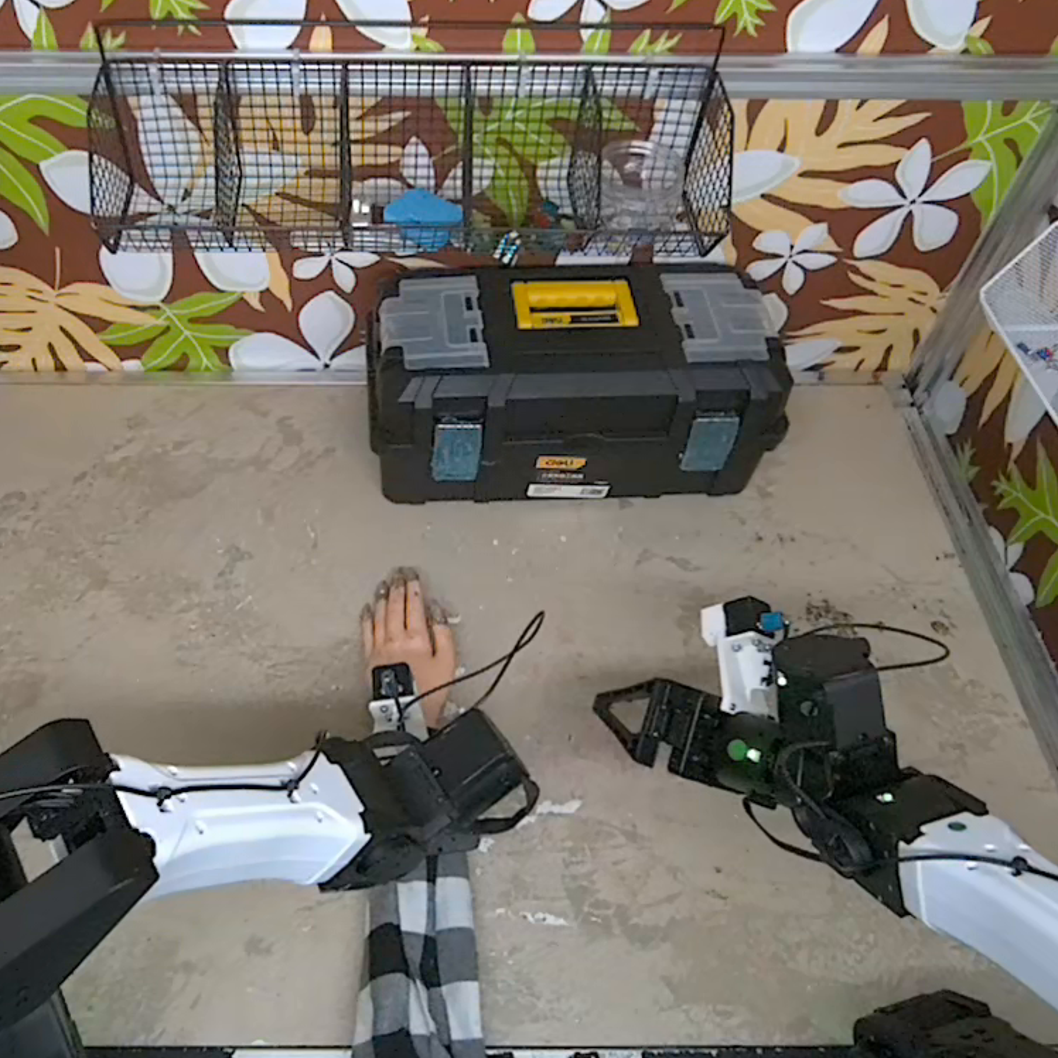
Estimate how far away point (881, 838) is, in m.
0.620
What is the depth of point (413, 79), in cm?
93.9
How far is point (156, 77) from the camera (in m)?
0.933
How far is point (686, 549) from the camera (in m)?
1.082
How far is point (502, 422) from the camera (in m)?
0.993
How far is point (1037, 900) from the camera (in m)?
0.537
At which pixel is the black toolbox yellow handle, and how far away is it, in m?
(591, 379), 0.990 m
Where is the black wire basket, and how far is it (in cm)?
(505, 139), 99.5 cm
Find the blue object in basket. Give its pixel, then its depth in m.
(417, 212), 0.962 m
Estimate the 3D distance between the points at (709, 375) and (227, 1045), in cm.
71.9
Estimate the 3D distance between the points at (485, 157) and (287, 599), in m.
0.475
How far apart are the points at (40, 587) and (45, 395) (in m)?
0.291
